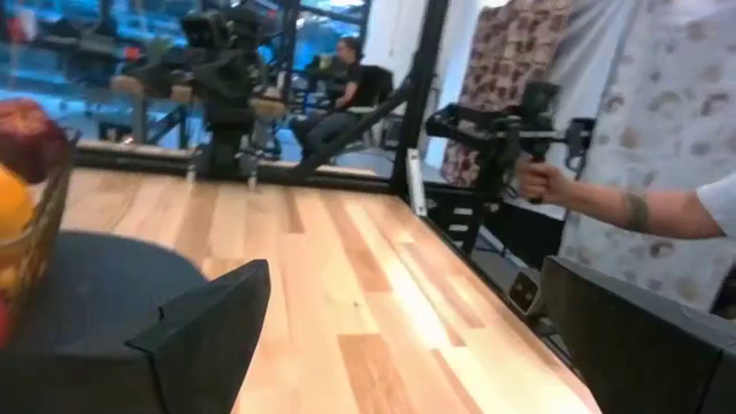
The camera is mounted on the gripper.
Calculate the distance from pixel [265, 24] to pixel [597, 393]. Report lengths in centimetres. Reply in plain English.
The estimated distance from pixel [597, 393] to pixel [265, 24] is 62.6 centimetres.
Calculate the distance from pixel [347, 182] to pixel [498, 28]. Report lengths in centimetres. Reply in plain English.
The estimated distance from pixel [498, 28] to pixel [347, 182] is 261.3 centimetres.
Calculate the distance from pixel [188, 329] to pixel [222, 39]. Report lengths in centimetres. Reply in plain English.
The estimated distance from pixel [222, 39] to pixel [188, 329] is 54.7 centimetres.
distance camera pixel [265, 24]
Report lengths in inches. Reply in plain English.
The range from the camera to pixel [265, 24] is 22.5 inches.
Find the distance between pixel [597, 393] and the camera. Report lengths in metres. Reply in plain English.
Pixel [597, 393] appears at a camera distance of 0.084 metres.
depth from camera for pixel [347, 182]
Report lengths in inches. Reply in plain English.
The camera sees pixel [347, 182] at a depth of 31.5 inches.
